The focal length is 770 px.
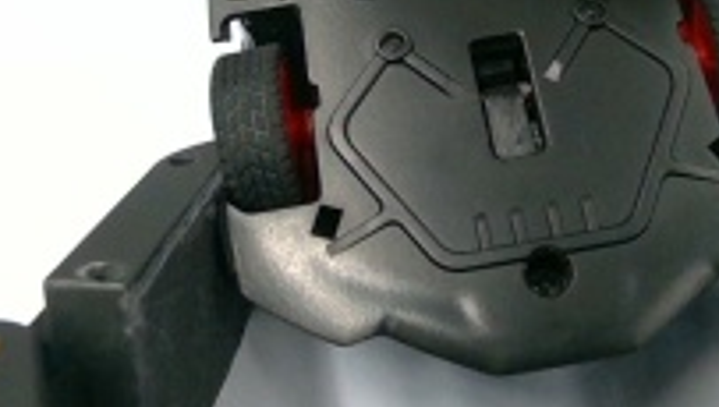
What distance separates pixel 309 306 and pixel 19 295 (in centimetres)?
6.0

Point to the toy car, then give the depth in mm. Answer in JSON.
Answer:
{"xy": [508, 171], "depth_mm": 75}

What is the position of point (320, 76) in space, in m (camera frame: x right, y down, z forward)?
(-0.004, -0.013, 0.079)

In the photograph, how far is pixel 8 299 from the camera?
0.117 m

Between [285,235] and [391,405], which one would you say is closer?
[285,235]

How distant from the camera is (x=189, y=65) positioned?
13.1 centimetres

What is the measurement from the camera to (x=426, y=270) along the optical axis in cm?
7.4

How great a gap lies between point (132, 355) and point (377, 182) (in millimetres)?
27

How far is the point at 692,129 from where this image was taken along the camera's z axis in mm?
74

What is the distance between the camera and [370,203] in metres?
0.076

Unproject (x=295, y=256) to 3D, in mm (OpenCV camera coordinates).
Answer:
(-6, 5, 77)

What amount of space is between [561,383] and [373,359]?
0.026 m

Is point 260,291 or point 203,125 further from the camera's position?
point 203,125

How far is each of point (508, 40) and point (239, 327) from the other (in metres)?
0.047

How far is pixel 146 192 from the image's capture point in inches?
3.15

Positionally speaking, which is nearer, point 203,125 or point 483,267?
point 483,267

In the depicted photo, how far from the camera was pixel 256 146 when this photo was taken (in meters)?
0.079

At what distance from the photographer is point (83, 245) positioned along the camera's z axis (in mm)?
71
